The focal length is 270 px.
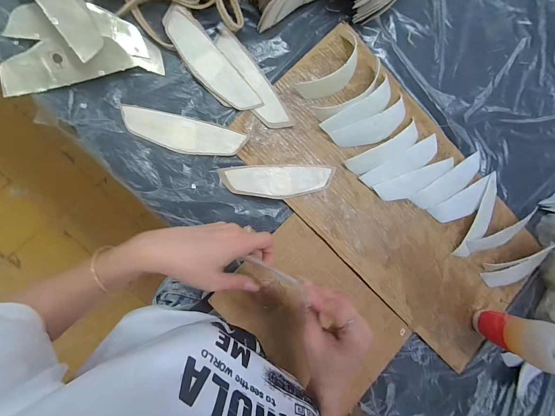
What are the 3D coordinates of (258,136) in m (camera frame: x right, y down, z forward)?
(-0.028, -0.110, 0.421)

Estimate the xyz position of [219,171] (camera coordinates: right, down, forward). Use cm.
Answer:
(-8.6, -5.4, 41.3)

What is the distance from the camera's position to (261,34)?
0.430 metres

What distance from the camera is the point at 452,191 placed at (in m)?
0.450

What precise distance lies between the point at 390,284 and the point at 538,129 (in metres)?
0.452

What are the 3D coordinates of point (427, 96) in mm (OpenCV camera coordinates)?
(263, -195, 462)

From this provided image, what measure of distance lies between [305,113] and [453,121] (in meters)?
0.271

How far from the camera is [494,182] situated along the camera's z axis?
0.480 meters

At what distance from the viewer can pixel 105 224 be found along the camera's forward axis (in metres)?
1.102

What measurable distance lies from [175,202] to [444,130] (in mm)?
466

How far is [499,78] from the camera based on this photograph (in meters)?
0.492

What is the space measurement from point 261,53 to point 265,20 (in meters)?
0.046

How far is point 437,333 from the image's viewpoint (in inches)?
17.42

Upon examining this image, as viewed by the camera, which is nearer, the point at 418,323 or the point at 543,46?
the point at 418,323

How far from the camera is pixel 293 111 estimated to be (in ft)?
1.410

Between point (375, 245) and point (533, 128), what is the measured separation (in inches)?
16.54

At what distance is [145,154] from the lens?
39.6cm

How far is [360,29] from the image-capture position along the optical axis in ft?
1.487

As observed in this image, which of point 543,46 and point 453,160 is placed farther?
point 543,46

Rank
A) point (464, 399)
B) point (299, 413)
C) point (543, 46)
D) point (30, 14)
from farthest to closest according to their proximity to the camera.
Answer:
point (543, 46) > point (464, 399) > point (30, 14) > point (299, 413)

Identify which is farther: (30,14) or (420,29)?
(420,29)

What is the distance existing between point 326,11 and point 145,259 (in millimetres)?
464

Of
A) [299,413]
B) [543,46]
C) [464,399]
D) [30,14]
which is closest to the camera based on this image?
[299,413]
